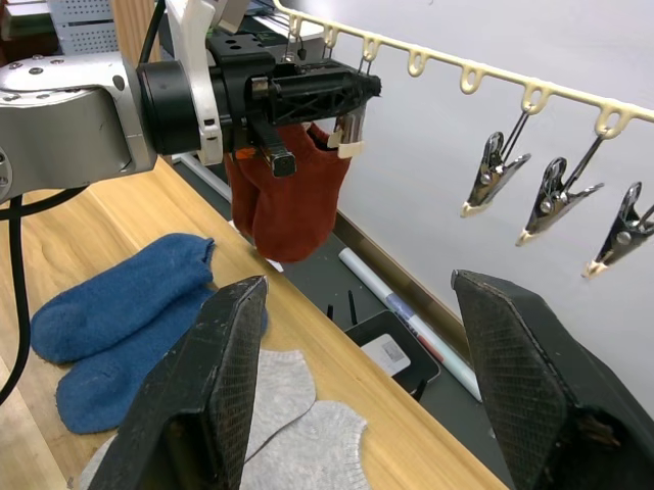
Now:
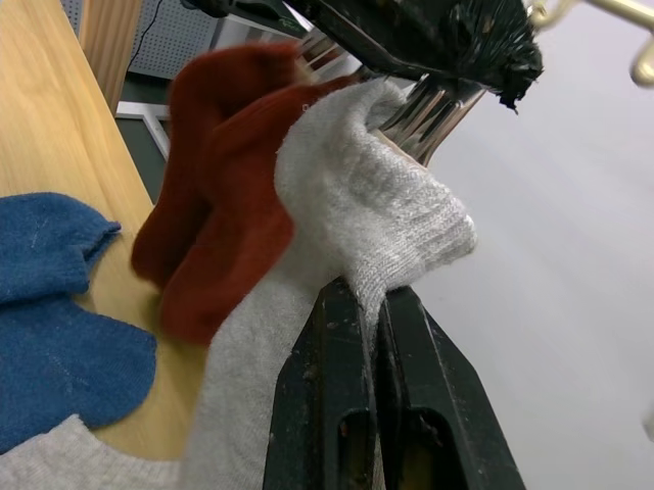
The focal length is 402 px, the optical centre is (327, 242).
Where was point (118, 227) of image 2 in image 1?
[212, 240]
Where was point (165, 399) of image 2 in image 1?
[279, 325]
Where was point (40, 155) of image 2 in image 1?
[151, 216]
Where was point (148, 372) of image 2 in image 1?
[263, 312]
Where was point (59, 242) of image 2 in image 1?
[186, 259]
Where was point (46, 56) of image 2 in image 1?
hidden
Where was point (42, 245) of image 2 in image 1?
[178, 264]
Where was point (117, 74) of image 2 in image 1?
hidden
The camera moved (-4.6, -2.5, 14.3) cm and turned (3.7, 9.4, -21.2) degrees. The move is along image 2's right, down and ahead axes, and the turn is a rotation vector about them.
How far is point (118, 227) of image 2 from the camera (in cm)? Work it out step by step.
Match in image 1: (212, 240)
Lens distortion: small
With the camera's turn undone = (212, 240) rotated by (-3.7, -9.4, 21.2) degrees = (143, 210)
Disparity in x = 143 - 118 = 25 px
Pixels from centre = 143 - 327 = -184 px
Depth = (focal length * move right - pixels from centre * move ahead) / disparity = (402 * (-4.6) - (-184) * 14.3) / 25 = (-1849.2 - (-2631.2)) / 25 = 782 / 25 = 31.3 cm
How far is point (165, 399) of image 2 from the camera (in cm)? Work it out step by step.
Match in image 1: (279, 325)
Lens distortion: small
With the camera's turn undone = (279, 325) rotated by (-3.7, -9.4, 21.2) degrees = (177, 319)
Disparity in y = 319 - 399 = -80 px
Pixels from centre = 319 - 242 = 77 px
Depth = (focal length * move down - pixels from centre * move ahead) / disparity = (402 * (-2.5) - 77 * 14.3) / (-80) = (-1005 - 1101.1) / (-80) = -2106.1 / (-80) = 26.3 cm
